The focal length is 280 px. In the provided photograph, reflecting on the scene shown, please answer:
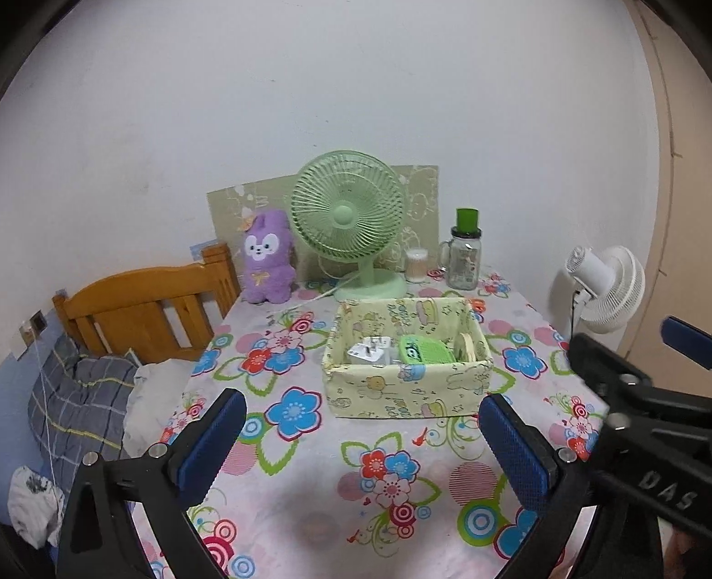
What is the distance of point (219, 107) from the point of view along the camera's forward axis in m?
0.54

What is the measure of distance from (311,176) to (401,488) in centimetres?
48.5

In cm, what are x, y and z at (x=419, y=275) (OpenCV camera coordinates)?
(15.8, -3.6, 69.1)

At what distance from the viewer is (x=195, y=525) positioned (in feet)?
0.64

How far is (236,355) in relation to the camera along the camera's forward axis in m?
0.49

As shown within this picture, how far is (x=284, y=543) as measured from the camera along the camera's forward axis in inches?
7.57

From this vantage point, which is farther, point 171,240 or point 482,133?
point 171,240

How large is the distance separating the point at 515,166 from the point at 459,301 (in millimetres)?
515

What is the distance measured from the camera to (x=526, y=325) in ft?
1.59

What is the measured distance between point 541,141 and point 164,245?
1.14m

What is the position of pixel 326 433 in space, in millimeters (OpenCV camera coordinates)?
(-39, 185, 328)

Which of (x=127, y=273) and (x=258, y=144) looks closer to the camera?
(x=258, y=144)

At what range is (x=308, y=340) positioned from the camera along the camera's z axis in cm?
51.5

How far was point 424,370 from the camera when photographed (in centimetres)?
28.5

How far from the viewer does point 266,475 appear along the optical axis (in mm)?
271

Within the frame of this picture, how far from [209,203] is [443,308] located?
0.63 m

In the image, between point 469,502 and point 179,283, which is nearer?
point 469,502

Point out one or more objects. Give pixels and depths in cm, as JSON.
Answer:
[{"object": "round cream-coloured disc", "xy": [465, 348], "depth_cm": 34.2}]
